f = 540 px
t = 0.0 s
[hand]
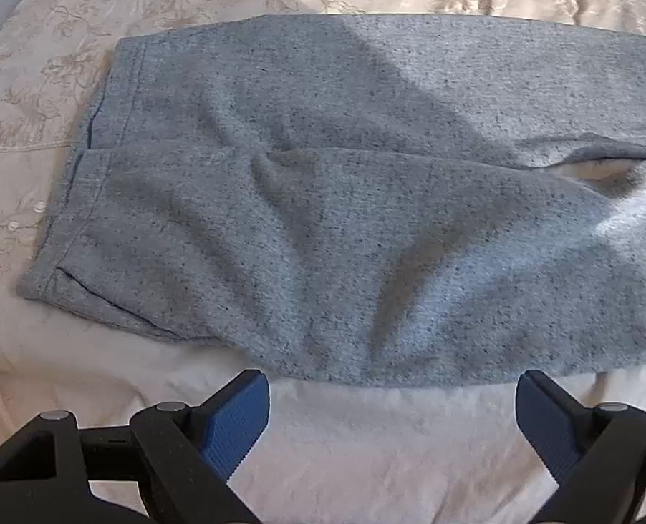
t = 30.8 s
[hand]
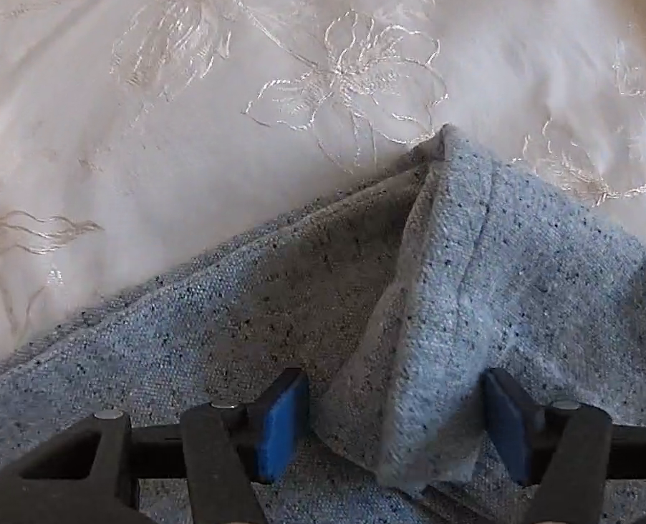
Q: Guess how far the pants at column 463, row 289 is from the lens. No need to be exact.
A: The depth of the pants at column 463, row 289 is 131 mm.
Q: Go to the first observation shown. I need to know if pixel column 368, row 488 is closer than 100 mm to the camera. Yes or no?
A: no
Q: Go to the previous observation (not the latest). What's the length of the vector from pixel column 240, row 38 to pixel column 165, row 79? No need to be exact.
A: Measured point to point, pixel column 240, row 38 and pixel column 165, row 79 are 91 mm apart.
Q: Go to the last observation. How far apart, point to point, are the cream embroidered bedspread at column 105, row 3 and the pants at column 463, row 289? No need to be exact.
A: Measured in 3D, the distance from the cream embroidered bedspread at column 105, row 3 to the pants at column 463, row 289 is 202 mm.
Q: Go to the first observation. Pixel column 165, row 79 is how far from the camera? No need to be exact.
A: Relative to the camera, pixel column 165, row 79 sits at a depth of 535 mm.
